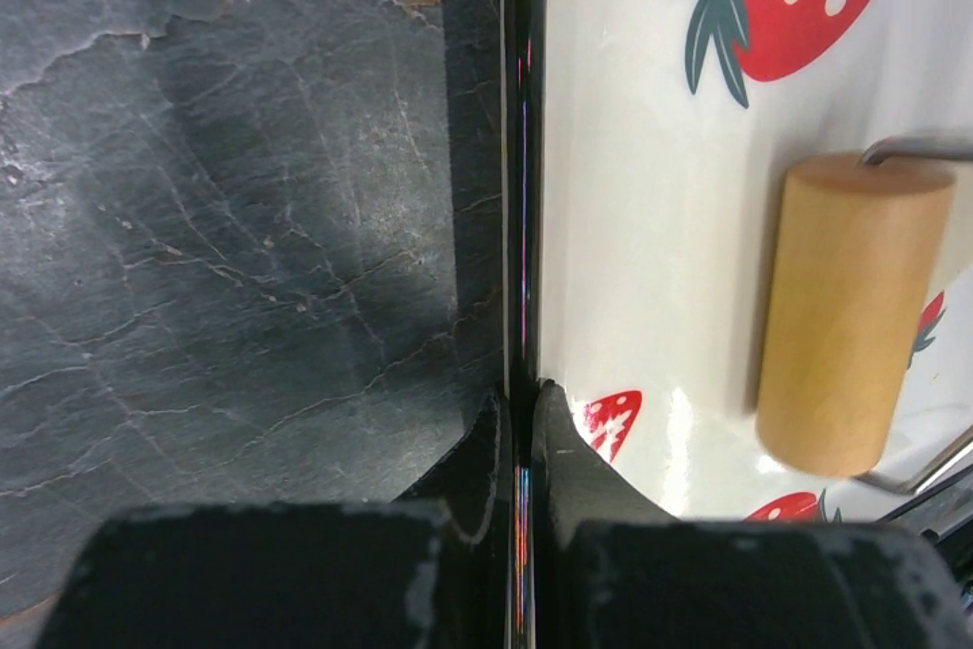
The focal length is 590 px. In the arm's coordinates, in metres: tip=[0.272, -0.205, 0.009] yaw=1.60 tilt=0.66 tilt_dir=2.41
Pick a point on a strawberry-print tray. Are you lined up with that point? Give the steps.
Strawberry-print tray: at (707, 88)
Going straight down, the gripper lands at: (515, 389)
Offset right in the picture: about 0.050 m
Offset up in the picture: about 0.074 m
Picture right, in the arm's axes = (cos(yaw), sin(yaw)) = (cos(1.60), sin(1.60)) = (-0.029, 1.000)
Picture up, in the arm's axes = (-sin(yaw), cos(yaw)) = (-1.000, -0.029)
Move = offset right * picture right + offset up * picture up = 0.050 * (-0.029, 1.000) + 0.074 * (-1.000, -0.029) = (-0.075, 0.048) m
New position = tip + move = (0.272, -0.205) + (-0.075, 0.048) = (0.197, -0.157) m
Length of the move = sqrt((-0.075)^2 + 0.048^2) = 0.089 m
Lined up (within 0.02 m)? 0.089 >= 0.02, so no
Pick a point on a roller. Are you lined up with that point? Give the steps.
Roller: at (862, 222)
Going straight down, the gripper lands at: (515, 389)
Offset right in the picture: about 0.084 m
Offset up in the picture: about 0.042 m
Picture right, in the arm's axes = (cos(yaw), sin(yaw)) = (cos(1.60), sin(1.60)) = (-0.029, 1.000)
Picture up, in the arm's axes = (-sin(yaw), cos(yaw)) = (-1.000, -0.029)
Move = offset right * picture right + offset up * picture up = 0.084 * (-0.029, 1.000) + 0.042 * (-1.000, -0.029) = (-0.044, 0.083) m
New position = tip + move = (0.272, -0.205) + (-0.044, 0.083) = (0.228, -0.122) m
Length of the move = sqrt((-0.044)^2 + 0.083^2) = 0.094 m
Lined up (within 0.02 m)? 0.094 >= 0.02, so no
